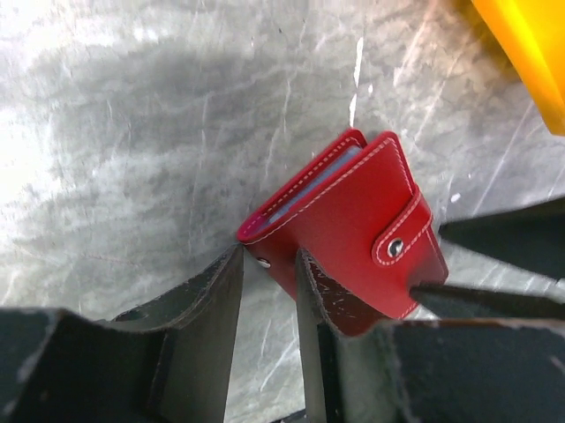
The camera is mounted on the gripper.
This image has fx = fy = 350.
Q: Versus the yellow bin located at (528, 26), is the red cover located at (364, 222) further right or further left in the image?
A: left
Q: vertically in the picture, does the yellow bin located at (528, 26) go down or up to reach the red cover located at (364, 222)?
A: down
